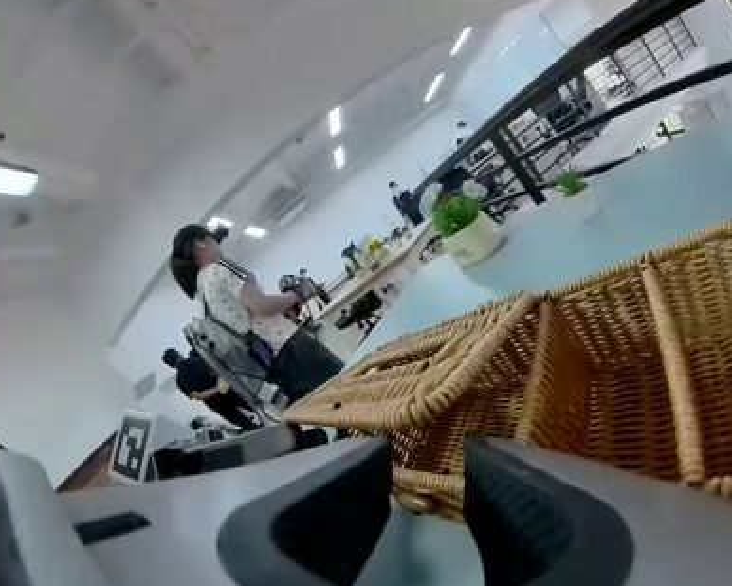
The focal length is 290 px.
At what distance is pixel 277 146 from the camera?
2.470 m

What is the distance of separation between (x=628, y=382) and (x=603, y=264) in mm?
167

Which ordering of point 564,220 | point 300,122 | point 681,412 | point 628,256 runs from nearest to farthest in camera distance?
point 681,412, point 628,256, point 564,220, point 300,122

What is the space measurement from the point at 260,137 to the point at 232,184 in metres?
0.491

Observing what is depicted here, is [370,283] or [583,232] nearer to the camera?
[583,232]

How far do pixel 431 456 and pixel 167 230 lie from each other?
3.080m

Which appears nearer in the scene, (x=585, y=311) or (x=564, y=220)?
(x=585, y=311)

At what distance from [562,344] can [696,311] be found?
0.085 meters

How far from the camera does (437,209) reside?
0.540 metres

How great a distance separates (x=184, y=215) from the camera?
2.503 metres

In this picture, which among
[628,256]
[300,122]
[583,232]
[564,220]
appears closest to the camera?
[628,256]

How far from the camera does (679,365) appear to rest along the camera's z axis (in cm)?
6.3

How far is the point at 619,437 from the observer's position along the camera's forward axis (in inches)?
4.53

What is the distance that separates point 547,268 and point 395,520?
34.9 cm

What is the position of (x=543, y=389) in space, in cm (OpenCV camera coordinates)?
(8.6, 4.9, 11.9)

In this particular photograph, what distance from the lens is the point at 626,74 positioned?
8.880 ft

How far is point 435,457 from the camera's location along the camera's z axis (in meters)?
0.234

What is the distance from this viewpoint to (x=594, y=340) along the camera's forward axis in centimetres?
14.8

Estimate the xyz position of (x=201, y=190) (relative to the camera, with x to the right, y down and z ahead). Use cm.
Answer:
(-152.3, -91.5, 247.3)

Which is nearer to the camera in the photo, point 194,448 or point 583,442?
point 583,442

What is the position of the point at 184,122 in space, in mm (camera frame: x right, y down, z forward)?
(-1752, -1553, 2336)

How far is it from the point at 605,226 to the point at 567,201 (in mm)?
72

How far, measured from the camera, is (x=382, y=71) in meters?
2.398
